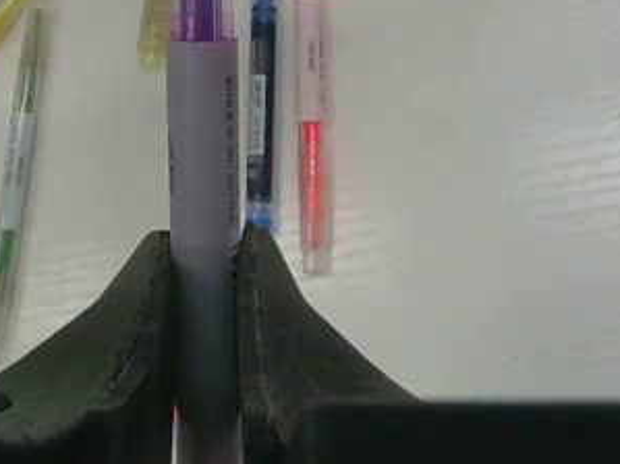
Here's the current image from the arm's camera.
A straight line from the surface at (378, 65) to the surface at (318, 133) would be 3.3 cm long.
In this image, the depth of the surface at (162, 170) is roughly 30.9 cm.
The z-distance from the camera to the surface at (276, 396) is 8.0 cm.
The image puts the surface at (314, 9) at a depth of 29.5 cm.
